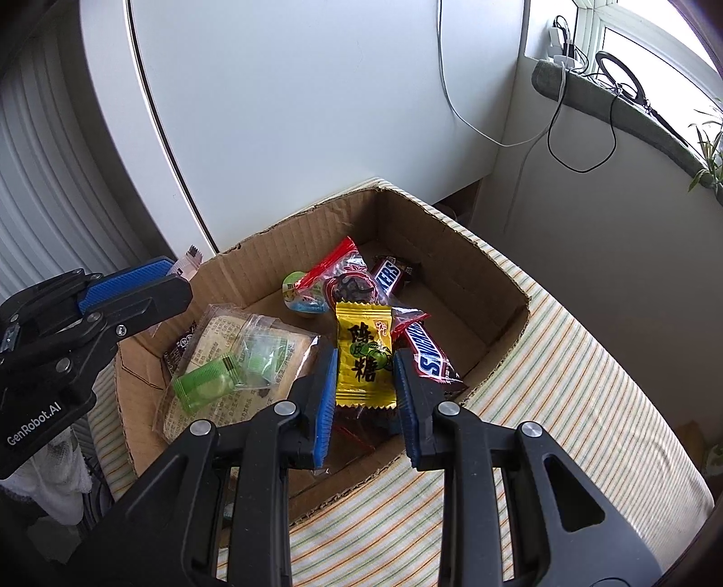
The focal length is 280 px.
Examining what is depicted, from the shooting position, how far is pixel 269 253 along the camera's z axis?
0.697ft

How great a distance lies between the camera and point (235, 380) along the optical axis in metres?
0.142

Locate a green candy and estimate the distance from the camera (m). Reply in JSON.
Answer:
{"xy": [206, 384], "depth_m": 0.135}

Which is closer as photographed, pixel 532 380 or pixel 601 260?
pixel 532 380

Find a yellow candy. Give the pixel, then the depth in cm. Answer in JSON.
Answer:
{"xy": [365, 356], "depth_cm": 11.7}

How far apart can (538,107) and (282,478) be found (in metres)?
0.648

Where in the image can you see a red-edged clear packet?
[344, 271]

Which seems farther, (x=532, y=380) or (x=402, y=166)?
(x=402, y=166)

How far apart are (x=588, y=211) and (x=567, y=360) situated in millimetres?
428

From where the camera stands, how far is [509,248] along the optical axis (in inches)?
26.02

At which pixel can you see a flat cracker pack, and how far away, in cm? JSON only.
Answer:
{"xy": [213, 338], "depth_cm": 15.6}

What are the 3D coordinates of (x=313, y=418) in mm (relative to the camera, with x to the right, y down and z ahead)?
(-14, 39, 74)

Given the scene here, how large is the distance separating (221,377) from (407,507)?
143 mm

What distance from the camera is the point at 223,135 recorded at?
0.665 ft

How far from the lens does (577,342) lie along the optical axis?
19.7 centimetres

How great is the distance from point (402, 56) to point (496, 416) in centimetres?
38.4

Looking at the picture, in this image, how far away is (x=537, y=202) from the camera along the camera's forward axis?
1.701 feet

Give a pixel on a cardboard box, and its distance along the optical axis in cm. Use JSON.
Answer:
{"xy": [452, 253], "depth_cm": 20.2}

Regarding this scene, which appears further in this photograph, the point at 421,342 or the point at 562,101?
the point at 562,101

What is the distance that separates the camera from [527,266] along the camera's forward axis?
63.3 cm

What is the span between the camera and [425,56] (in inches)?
10.47

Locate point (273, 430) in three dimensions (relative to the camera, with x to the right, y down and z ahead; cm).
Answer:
(-2.5, 4.0, 6.7)

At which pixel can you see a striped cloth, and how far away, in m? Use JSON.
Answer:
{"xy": [565, 384], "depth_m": 0.177}
